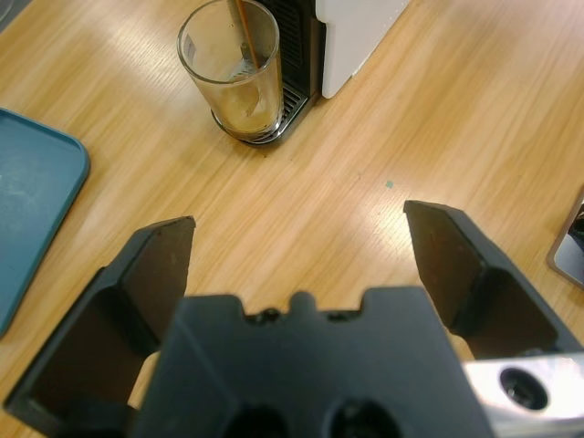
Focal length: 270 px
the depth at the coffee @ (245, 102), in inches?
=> 8 in.
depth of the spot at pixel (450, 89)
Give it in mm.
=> 297 mm.
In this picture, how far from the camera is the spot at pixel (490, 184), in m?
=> 0.28 m.
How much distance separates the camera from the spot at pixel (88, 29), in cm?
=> 32 cm.
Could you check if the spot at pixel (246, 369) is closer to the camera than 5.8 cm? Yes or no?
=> Yes.
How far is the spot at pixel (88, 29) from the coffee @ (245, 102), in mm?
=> 287 mm.
